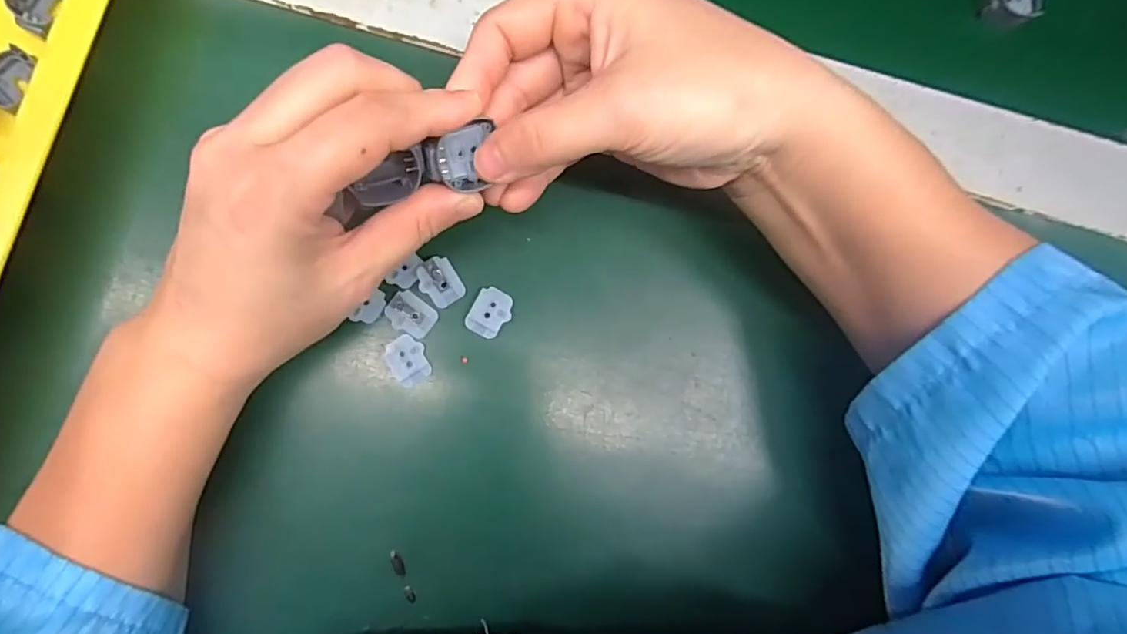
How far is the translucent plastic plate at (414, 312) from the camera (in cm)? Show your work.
Edge pixels: (389, 301), (429, 331)
Actual size: about 2.2 cm
Size in the image = sqrt((429 - 389)^2 + (331 - 301)^2) = 50 px
Focal length: about 560 px
Depth = focal length * actual size / size in the image = 560 * 2.2 / 50 = 24.6 cm
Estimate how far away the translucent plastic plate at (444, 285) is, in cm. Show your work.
Edge pixels: (424, 260), (453, 303)
Actual size: about 2.3 cm
Size in the image = sqrt((453 - 424)^2 + (303 - 260)^2) = 52 px
Depth = focal length * actual size / size in the image = 560 * 2.3 / 52 = 24.8 cm
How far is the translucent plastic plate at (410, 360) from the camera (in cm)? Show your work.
Edge pixels: (399, 335), (418, 382)
Actual size: about 2.2 cm
Size in the image = sqrt((418 - 399)^2 + (382 - 335)^2) = 51 px
Depth = focal length * actual size / size in the image = 560 * 2.2 / 51 = 24.2 cm
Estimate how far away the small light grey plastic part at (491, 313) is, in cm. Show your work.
Edge pixels: (502, 291), (478, 335)
Actual size: about 2.2 cm
Size in the image = sqrt((502 - 478)^2 + (335 - 291)^2) = 50 px
Depth = focal length * actual size / size in the image = 560 * 2.2 / 50 = 24.6 cm
